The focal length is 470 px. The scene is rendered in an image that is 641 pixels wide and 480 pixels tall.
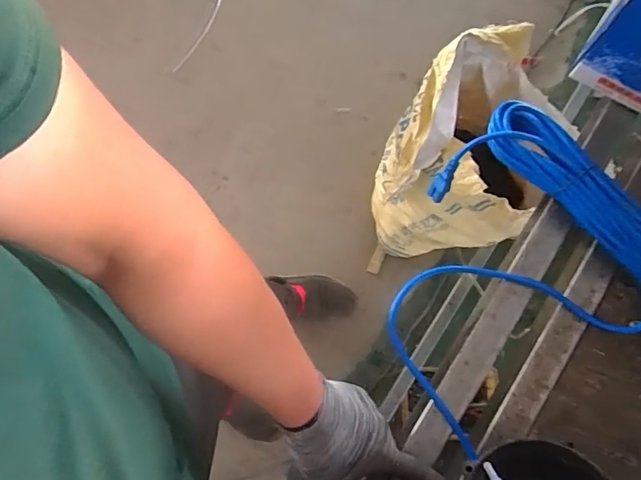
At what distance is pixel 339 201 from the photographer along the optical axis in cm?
148.8

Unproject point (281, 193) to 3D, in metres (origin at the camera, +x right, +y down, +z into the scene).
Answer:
(-0.130, -0.155, 1.556)

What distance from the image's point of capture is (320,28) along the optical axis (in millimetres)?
1633

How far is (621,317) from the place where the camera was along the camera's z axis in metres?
0.526

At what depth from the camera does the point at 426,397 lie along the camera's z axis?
1.685 feet

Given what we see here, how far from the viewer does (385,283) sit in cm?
133.9

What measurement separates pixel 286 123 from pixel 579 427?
126.3 centimetres

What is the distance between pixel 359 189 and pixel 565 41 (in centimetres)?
88.1

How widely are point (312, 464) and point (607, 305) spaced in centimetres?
37.2

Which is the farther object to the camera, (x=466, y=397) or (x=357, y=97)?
(x=357, y=97)

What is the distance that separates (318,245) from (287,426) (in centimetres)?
105.5

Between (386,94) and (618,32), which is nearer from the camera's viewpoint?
(618,32)

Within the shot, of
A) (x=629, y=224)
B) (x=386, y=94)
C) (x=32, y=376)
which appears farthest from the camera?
(x=386, y=94)

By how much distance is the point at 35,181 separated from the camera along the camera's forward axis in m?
0.212

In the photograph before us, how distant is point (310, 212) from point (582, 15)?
1.082m

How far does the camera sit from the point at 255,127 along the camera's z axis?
1.570 m

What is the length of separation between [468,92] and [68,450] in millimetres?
987

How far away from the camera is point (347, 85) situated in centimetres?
152.3

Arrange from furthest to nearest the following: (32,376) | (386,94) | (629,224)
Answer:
1. (386,94)
2. (629,224)
3. (32,376)

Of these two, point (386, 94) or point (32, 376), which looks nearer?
point (32, 376)

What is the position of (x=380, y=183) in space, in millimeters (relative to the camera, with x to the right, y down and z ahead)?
(155, -146, 1211)

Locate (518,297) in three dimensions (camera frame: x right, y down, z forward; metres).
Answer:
(0.223, 0.064, 0.530)

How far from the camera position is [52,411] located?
0.199m
